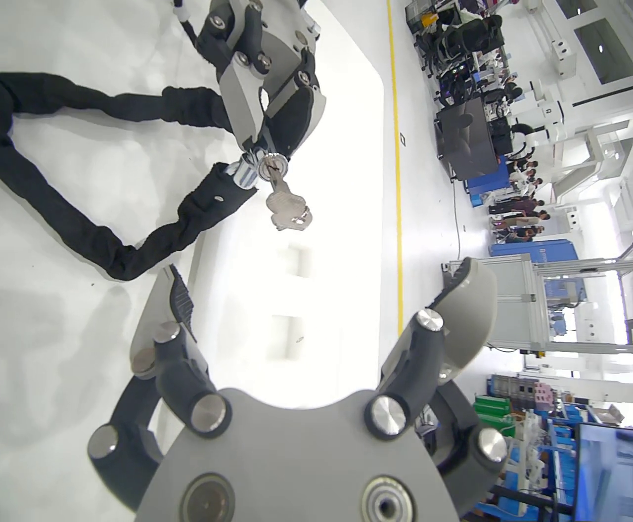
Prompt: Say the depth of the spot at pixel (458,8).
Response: 328.8 cm.

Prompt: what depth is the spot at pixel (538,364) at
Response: 524.7 cm.

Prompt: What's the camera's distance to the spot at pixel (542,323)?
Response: 205.9 cm.

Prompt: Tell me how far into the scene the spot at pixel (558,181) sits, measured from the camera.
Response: 432.1 cm.

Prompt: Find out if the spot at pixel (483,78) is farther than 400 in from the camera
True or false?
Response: False.

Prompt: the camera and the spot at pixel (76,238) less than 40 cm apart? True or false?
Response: True.

